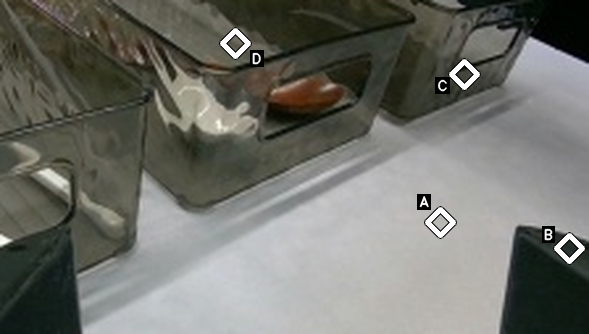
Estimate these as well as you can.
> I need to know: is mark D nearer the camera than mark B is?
No
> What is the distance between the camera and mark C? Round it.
41cm
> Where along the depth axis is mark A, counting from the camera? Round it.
31cm
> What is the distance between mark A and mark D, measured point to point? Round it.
21cm
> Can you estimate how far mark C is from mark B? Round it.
33cm
